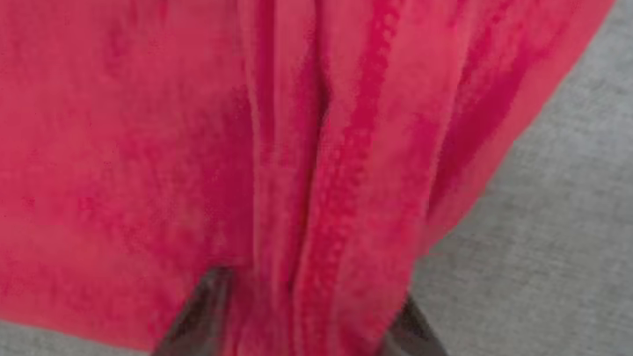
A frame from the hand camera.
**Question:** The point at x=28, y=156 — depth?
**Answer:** Its depth is about 100 mm.

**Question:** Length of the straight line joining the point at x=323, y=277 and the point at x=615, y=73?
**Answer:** Estimated: 67 mm.

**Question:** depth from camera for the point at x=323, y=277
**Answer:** 88 mm, roughly.

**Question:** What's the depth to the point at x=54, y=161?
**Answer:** 99 mm, roughly.

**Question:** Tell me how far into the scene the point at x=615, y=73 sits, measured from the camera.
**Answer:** Maybe 86 mm.

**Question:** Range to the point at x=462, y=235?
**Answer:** Roughly 94 mm.

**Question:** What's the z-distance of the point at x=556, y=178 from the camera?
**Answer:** 90 mm from the camera.

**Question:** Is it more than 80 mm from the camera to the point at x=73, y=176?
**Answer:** Yes.

